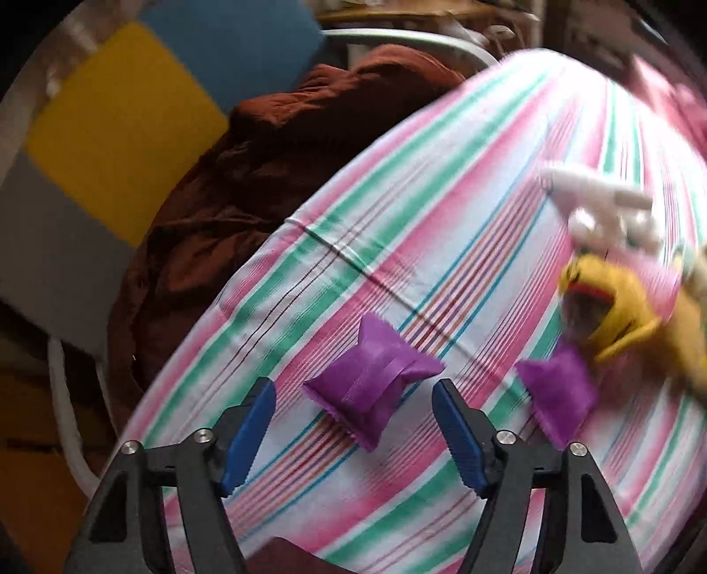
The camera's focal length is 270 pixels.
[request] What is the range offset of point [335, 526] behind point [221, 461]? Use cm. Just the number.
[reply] 8.7
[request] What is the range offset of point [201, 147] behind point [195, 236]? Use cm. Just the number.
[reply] 11.8
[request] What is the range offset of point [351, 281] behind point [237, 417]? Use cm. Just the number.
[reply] 12.3
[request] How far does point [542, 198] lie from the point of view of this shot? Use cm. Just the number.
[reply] 19.0
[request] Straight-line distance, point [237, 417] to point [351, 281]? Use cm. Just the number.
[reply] 14.1
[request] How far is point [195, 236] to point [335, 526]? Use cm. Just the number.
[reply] 42.2
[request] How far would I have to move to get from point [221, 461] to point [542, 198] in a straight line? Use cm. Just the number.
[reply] 28.9
